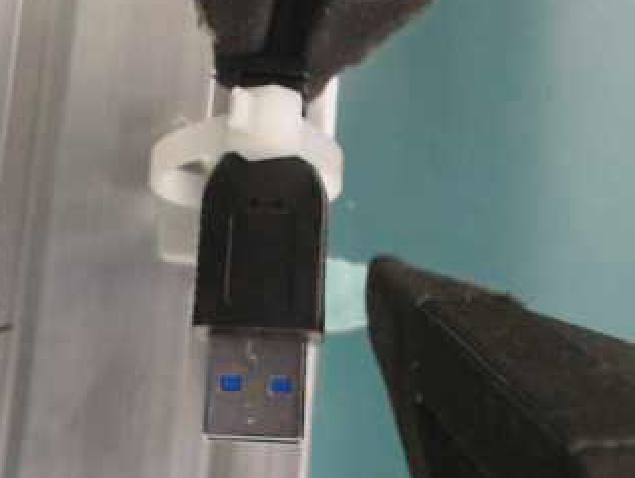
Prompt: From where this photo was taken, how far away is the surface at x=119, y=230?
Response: 19.5cm

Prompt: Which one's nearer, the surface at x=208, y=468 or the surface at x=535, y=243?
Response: The surface at x=208, y=468

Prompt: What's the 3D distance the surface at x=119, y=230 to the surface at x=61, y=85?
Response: 2.5cm

